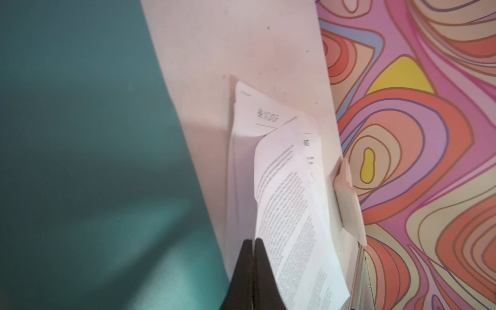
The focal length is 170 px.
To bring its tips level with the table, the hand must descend four centimetres.
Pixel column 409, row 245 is eleven centimetres above the table.
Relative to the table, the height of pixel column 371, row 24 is nine centimetres.
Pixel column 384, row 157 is eight centimetres above the table.
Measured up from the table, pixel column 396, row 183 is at ten centimetres.
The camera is ten centimetres above the table.
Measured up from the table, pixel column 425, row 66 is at seventeen centimetres.
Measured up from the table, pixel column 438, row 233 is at sixteen centimetres.
